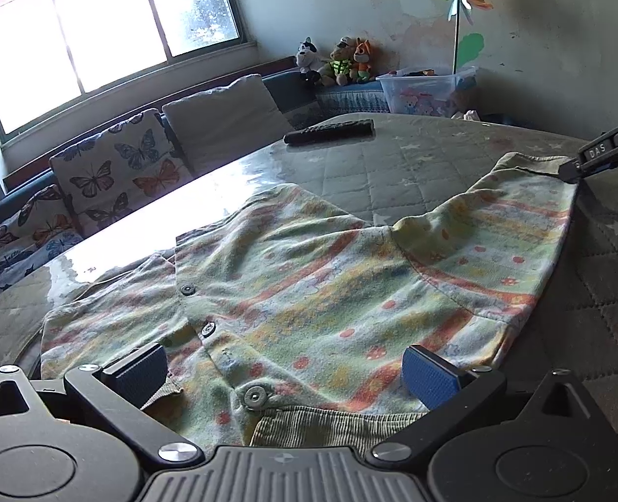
spatial distance the surface at column 9, row 135 to the surface at column 437, row 110 (mm) = 2616
spatial distance the surface at column 549, row 70 to the surface at column 25, row 230 (mm) = 2411
spatial distance the surface at column 471, row 417 to the surface at column 26, row 366 (mm) = 381
the surface at column 437, row 110 depth value (mm) = 1450
